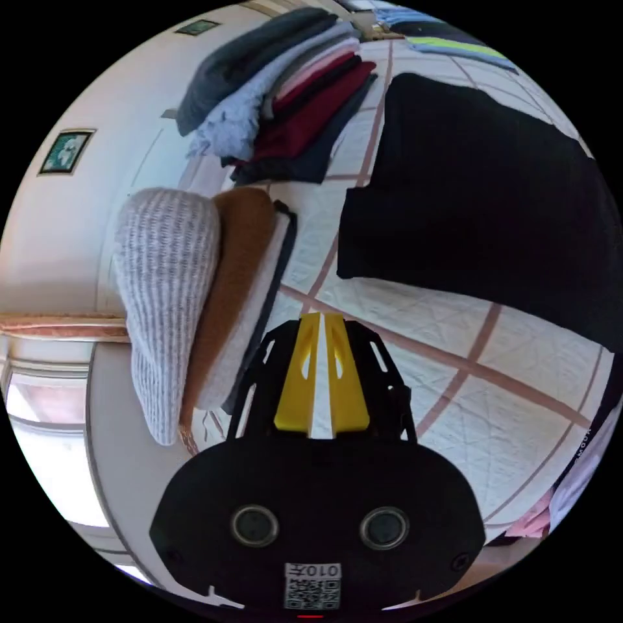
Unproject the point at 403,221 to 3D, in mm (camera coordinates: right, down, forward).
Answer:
(115, -122, 194)

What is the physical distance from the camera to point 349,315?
0.255 meters

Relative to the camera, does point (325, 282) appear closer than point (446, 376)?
No

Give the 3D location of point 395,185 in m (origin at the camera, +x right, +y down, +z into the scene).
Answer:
(0.115, -0.186, 0.199)

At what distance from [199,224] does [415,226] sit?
258mm

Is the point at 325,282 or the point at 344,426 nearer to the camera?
the point at 344,426

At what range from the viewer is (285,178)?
0.325m

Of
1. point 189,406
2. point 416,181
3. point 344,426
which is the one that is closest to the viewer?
point 344,426

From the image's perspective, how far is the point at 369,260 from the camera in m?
0.232

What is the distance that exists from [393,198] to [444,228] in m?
0.081

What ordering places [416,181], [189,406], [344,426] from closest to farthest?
1. [344,426]
2. [416,181]
3. [189,406]

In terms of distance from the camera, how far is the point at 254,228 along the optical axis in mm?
238

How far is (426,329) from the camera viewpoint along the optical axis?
7.81 inches

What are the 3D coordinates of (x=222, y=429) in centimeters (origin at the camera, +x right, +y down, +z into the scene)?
(-28.2, 34.5, 46.6)

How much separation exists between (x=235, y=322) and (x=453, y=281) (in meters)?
0.308

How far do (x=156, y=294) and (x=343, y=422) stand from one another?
0.762ft

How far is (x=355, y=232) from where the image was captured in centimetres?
24.1

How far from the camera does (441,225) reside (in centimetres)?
16.5

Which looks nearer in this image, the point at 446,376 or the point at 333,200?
the point at 446,376

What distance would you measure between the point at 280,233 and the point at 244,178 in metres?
0.288

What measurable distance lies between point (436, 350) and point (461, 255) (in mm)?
114

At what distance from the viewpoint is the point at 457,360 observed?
0.571ft

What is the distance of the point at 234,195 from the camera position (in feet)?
0.732
